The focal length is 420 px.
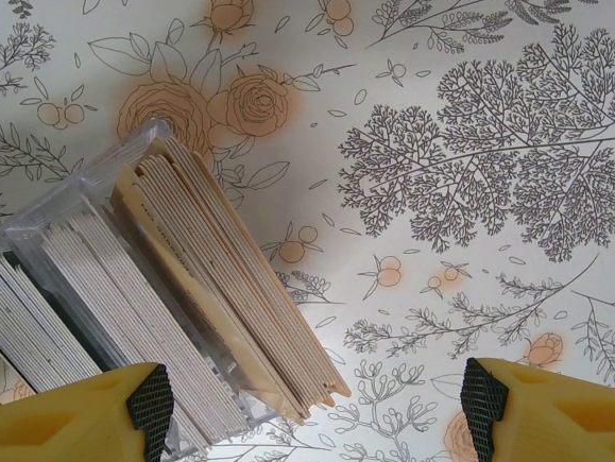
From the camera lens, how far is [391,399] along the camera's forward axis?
0.697 feet

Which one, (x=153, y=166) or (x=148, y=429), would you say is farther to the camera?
(x=153, y=166)

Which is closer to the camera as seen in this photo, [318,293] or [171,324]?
[171,324]

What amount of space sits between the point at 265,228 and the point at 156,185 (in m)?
0.084

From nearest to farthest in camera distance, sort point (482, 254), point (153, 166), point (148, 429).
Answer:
point (148, 429), point (153, 166), point (482, 254)

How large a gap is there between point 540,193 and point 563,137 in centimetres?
2.8

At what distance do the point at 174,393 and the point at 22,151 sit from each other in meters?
0.126

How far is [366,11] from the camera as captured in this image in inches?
6.81

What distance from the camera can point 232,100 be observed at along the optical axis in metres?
0.178

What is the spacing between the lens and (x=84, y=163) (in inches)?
7.07

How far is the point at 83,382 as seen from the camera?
0.267 feet

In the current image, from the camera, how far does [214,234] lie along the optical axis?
0.370 ft

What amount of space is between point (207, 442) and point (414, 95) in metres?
0.159

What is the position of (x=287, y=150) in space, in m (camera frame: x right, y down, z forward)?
(-0.009, -0.036, 0.183)

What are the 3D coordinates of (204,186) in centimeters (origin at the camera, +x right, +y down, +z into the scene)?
(-2.7, -1.2, 11.0)

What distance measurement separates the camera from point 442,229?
19.5 cm

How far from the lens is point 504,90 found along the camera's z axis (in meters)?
0.183

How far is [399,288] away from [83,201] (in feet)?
0.459

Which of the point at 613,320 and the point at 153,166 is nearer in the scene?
the point at 153,166

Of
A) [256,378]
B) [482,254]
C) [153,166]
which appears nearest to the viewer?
[153,166]

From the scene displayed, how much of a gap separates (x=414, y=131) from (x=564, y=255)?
9.8 cm

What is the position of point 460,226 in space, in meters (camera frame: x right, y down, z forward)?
(0.072, -0.002, 0.195)

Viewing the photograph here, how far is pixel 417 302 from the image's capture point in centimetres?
20.2
